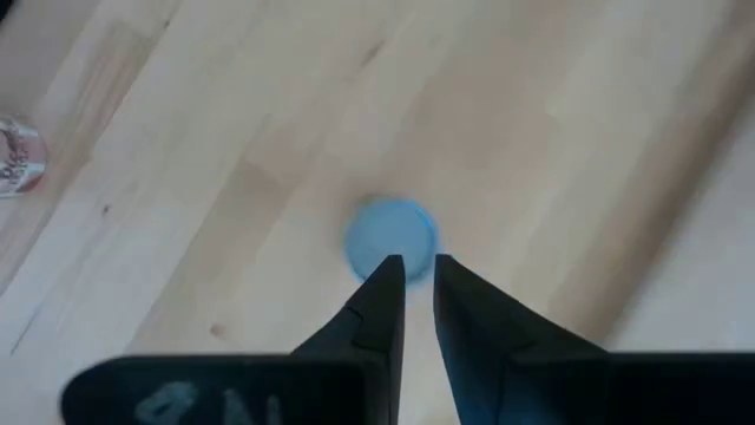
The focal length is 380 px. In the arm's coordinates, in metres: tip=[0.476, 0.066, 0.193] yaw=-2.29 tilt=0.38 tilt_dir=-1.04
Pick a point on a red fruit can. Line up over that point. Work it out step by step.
Red fruit can: pixel (21, 143)
Where the gripper would land: (359, 231)
Offset right in the image ~ -0.228 m
Offset up in the image ~ 0.060 m
Image right, in the arm's axes = (cos(yaw), sin(yaw)) = (cos(-2.29), sin(-2.29)) = (-0.659, -0.752)
Image up, in the arm's axes = (-sin(yaw), cos(yaw)) = (0.752, -0.659)
Move = offset right * image right + offset up * image up = -0.228 * (-0.659, -0.752) + 0.060 * (0.752, -0.659) = (0.195, 0.132) m
Goal = tip + move = (0.476, 0.066) + (0.195, 0.132) = (0.671, 0.198) m
Distance to move = sqrt(0.195**2 + 0.132**2) = 0.235 m
Lined up before the move (within 0.02 m)? 0.235 >= 0.02, so no
